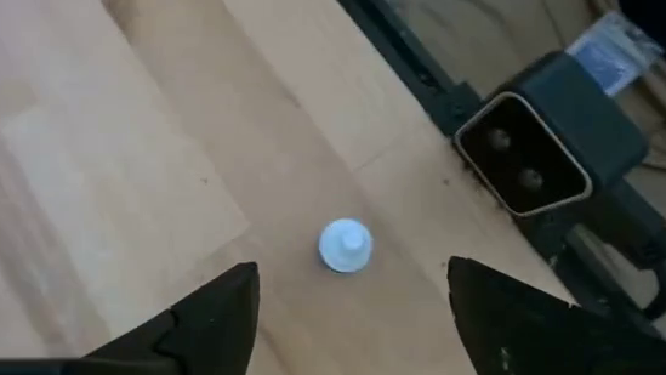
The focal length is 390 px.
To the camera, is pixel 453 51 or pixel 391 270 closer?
pixel 391 270

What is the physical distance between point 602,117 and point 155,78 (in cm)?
17.1

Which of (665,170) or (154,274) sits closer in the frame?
(154,274)

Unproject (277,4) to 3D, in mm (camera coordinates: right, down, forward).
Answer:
(-26, -86, 185)

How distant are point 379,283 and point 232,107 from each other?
9.8cm

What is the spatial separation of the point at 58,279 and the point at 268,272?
84mm

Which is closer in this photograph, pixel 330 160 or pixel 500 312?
pixel 500 312

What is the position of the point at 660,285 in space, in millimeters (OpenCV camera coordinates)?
(126, 38, 155)

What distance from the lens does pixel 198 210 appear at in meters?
0.16

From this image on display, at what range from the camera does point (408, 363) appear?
154 mm

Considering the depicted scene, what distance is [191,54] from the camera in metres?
0.18

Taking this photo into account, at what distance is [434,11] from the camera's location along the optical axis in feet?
0.63

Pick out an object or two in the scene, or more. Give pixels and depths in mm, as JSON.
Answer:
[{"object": "lone food coloring bottle", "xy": [345, 245], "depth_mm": 118}]

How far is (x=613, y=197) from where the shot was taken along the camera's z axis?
5.01 inches

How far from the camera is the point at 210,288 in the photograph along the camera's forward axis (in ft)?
0.28

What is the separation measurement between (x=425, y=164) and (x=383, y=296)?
0.06m

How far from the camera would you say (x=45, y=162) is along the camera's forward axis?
160mm

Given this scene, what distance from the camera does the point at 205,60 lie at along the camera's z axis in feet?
0.58
